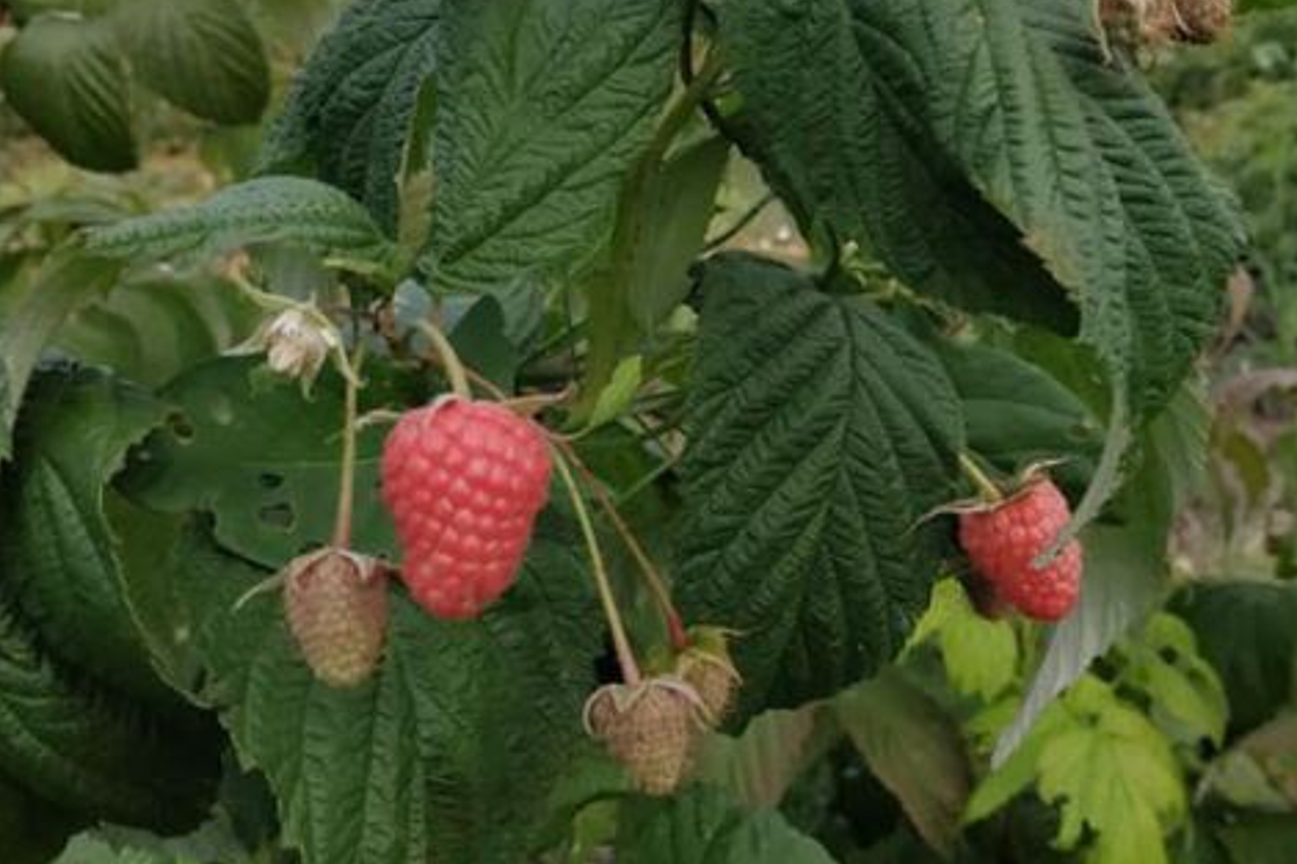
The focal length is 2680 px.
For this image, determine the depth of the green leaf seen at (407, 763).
I'd estimate 31.2 cm.

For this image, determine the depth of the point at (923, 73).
I'd estimate 29.4 cm.

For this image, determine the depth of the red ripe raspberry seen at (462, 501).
I'd estimate 28.9 cm.

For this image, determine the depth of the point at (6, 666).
I'd estimate 31.9 cm.

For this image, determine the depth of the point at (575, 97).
I'd estimate 30.2 cm.

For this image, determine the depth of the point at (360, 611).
I'd estimate 30.0 cm.

